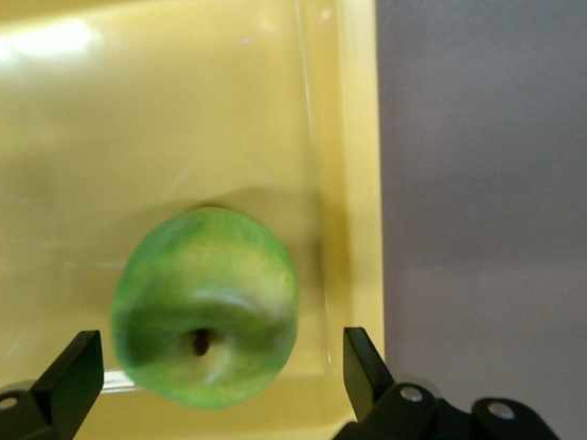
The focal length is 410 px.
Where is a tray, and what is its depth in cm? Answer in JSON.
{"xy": [121, 90], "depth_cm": 18.3}
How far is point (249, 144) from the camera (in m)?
0.189
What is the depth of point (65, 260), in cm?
21.9
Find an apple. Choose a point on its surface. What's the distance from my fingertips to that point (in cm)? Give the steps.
Where the fingertips would meet: pixel (223, 336), depth ≈ 16.4 cm
Apple: pixel (203, 318), depth ≈ 14.7 cm
Ahead = object depth − fingertip depth = 14.7 − 16.4 = -1.7 cm
Right of the fingertips ≈ -0.6 cm
Down from the fingertips ≈ -1.3 cm
Distance = √(ahead² + right² + down²) = √((-1.7)² + (-0.6)² + (-1.3)²) = 2.2 cm
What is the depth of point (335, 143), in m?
0.172
